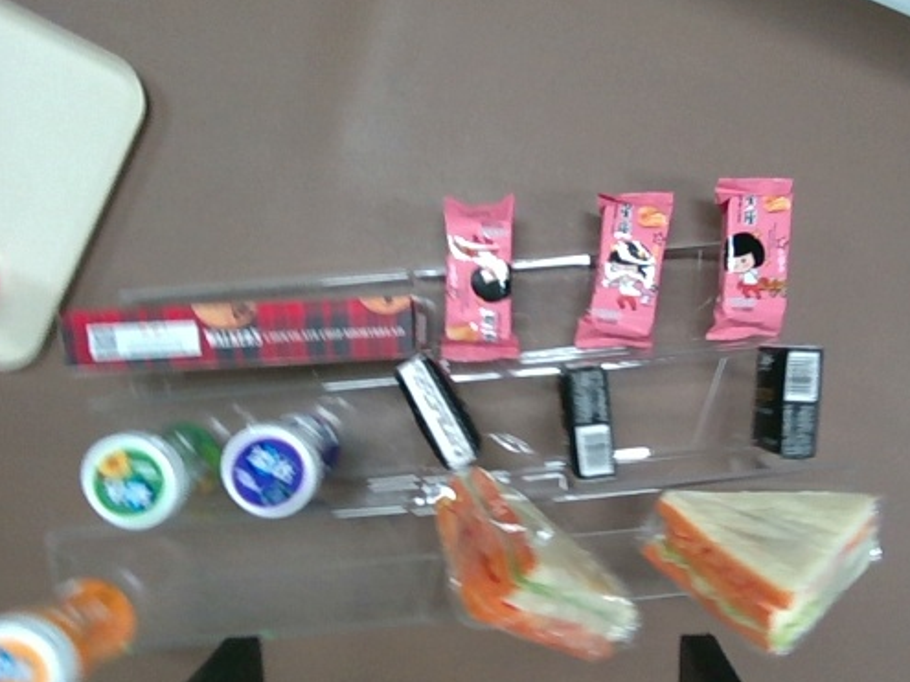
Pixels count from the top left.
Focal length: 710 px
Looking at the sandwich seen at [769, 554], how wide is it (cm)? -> 12.7cm
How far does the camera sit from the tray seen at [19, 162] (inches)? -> 22.3in
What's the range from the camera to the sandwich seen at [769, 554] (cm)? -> 37.4cm
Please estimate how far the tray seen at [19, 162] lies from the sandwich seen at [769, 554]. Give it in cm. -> 63.3cm
